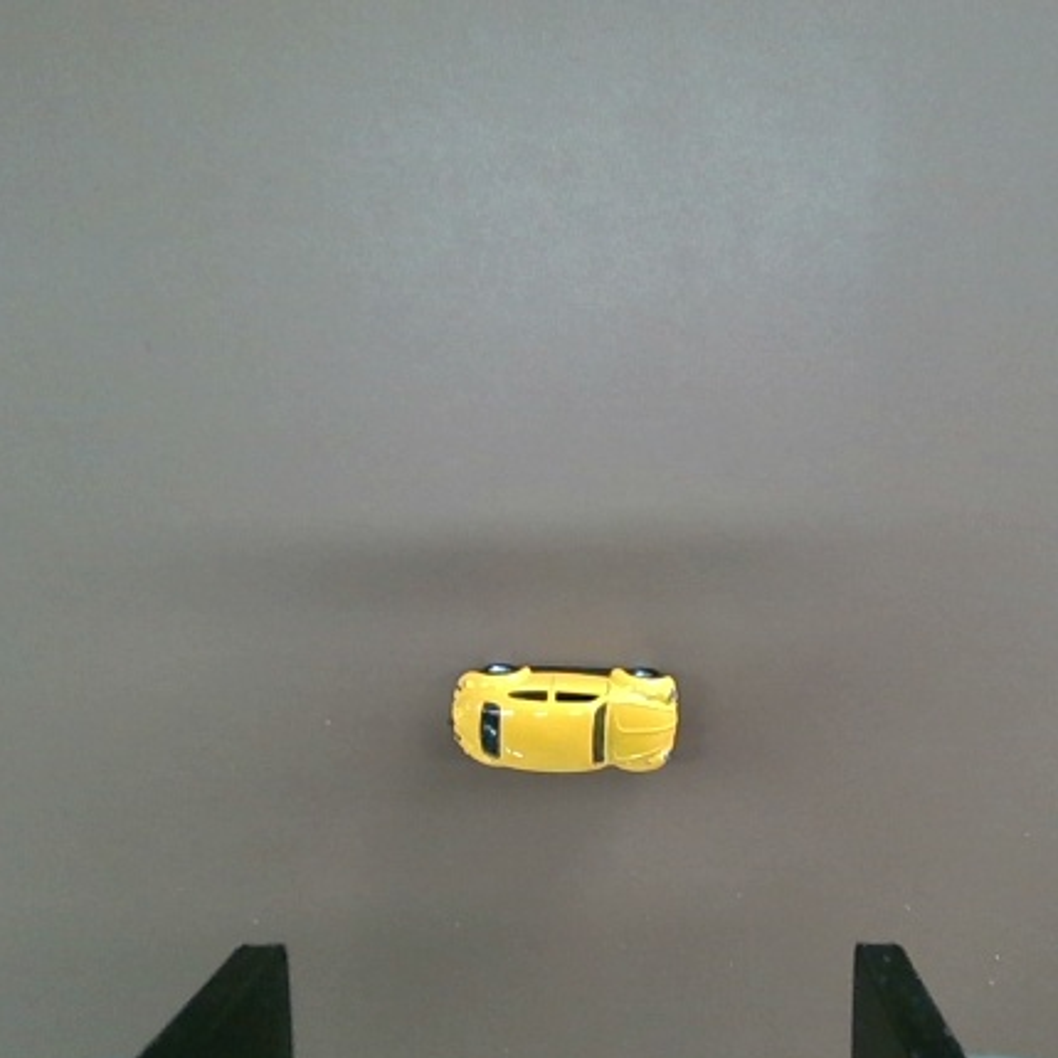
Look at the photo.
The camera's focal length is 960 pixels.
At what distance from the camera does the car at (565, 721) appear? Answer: around 416 mm
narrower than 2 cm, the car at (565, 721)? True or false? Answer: false
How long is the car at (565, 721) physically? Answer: around 103 mm
